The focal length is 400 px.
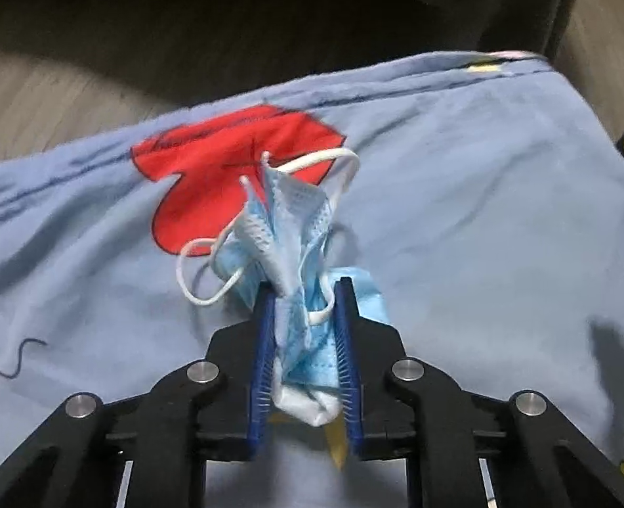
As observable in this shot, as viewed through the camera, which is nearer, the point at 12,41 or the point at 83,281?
the point at 83,281

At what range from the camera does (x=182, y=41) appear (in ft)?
1.60

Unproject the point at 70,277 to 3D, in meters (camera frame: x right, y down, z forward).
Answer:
(-0.098, 0.013, 0.145)

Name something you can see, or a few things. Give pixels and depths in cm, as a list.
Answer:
- blue cartoon blanket (472, 188): 17.9 cm
- crumpled blue face mask (294, 234): 11.5 cm

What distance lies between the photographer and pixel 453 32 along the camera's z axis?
0.34 m

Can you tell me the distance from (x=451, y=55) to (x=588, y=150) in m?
0.10

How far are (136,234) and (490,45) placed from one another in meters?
0.39

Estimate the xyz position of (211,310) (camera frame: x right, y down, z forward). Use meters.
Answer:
(-0.038, 0.022, 0.151)

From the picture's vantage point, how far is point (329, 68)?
490mm

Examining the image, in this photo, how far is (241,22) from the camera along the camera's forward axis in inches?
19.92

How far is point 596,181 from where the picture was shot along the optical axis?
186mm

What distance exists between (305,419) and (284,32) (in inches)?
20.76

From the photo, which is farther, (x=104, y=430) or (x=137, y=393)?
(x=137, y=393)

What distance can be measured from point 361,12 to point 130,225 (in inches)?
21.24

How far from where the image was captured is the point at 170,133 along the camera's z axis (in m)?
0.16

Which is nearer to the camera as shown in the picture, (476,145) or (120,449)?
(120,449)

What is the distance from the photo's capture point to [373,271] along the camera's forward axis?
0.16 metres

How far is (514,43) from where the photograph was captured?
0.34 m
